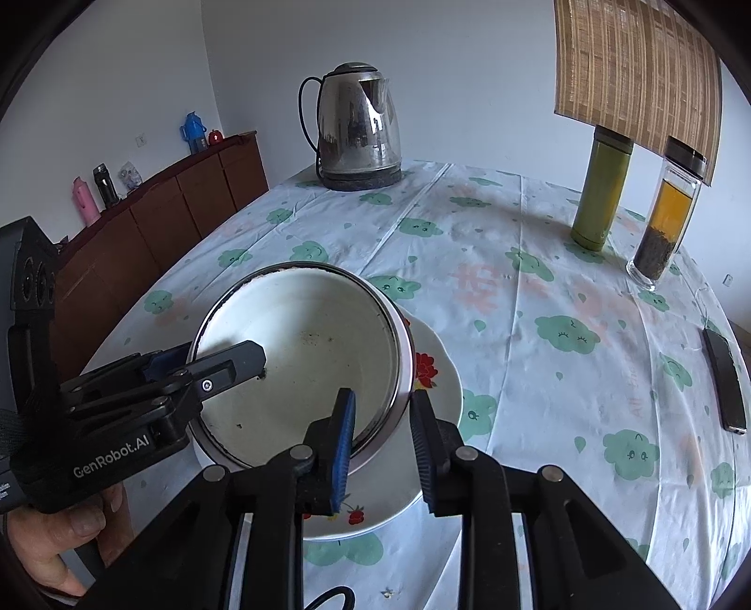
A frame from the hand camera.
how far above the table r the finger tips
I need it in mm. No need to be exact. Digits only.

74

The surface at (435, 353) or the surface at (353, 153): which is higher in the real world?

surface at (353, 153)

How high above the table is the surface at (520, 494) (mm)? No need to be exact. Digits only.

114

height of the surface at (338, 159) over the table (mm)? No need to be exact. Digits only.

54

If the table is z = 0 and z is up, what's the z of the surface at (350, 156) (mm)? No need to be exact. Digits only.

60

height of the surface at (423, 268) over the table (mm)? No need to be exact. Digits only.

0

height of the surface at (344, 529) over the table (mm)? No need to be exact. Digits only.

42

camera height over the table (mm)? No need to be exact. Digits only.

194

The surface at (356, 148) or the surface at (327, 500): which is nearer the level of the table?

surface at (356, 148)

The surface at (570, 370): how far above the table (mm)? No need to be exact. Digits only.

0

